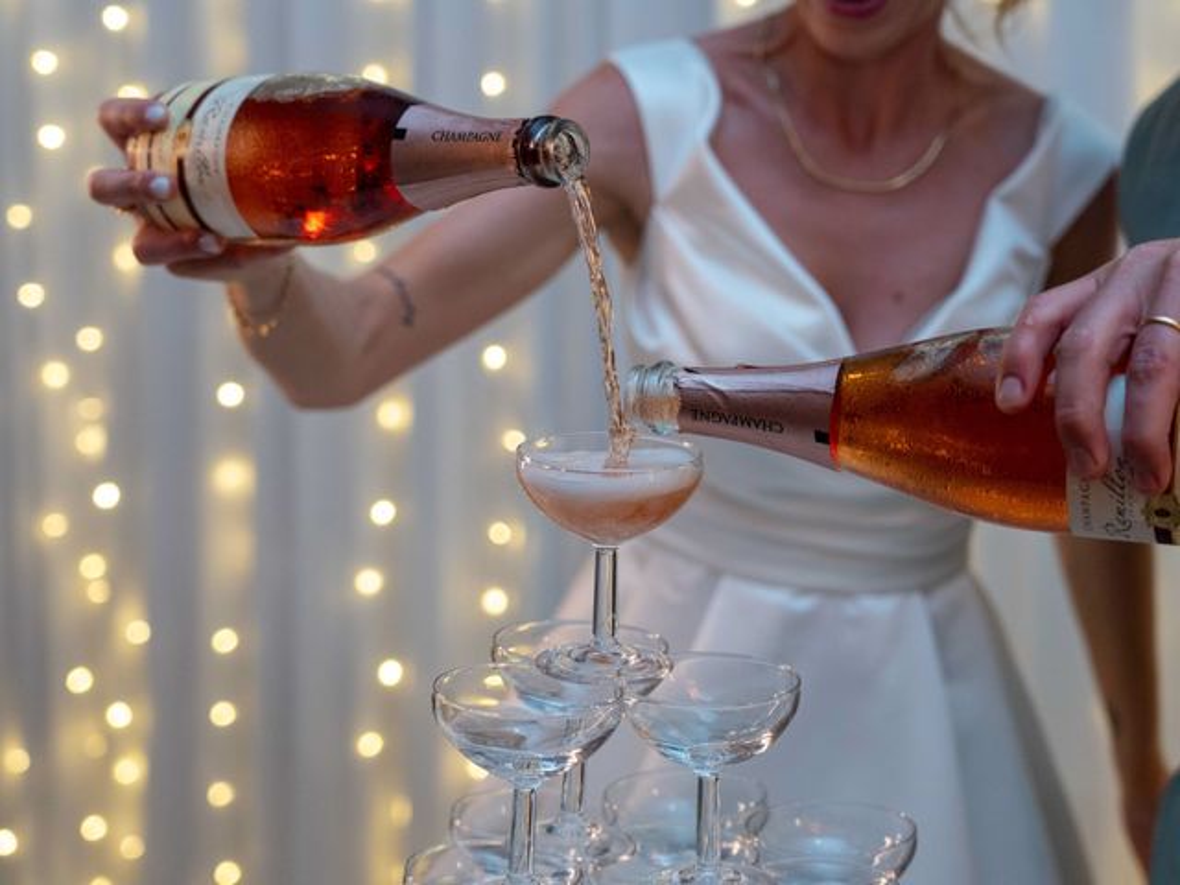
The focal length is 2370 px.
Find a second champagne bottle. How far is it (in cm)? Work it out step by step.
Position in the image: (334, 155)
Edge pixels: (128, 159), (589, 152)
Apparent size = sqrt((589 - 128)**2 + (159 - 152)**2) = 461 px
Physical size ~ 24.6 cm
Distance from the camera = focal length * physical size / apparent size = 2370 * 24.6 / 461 = 126.5 cm
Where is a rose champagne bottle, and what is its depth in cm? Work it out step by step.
Position in the image: (915, 434)
Edge pixels: (633, 373), (1175, 500)
Apparent size = sqrt((1175 - 633)**2 + (500 - 373)**2) = 557 px
Physical size ~ 26.1 cm
Distance from the camera = focal length * physical size / apparent size = 2370 * 26.1 / 557 = 111.1 cm
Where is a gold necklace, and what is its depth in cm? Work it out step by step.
Position in the image: (832, 176)
Edge pixels: (758, 59), (911, 183)
Apparent size = sqrt((911 - 758)**2 + (183 - 59)**2) = 197 px
Physical size ~ 14.4 cm
Distance from the camera = focal length * physical size / apparent size = 2370 * 14.4 / 197 = 173.2 cm
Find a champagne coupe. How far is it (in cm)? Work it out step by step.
Position in the image: (605, 524)
Edge pixels: (598, 677), (609, 434)
Apparent size = sqrt((609 - 598)**2 + (677 - 434)**2) = 243 px
Physical size ~ 11.0 cm
Distance from the camera = focal length * physical size / apparent size = 2370 * 11.0 / 243 = 107.3 cm
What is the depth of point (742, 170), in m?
1.719
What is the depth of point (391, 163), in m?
1.285
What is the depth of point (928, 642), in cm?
160.9
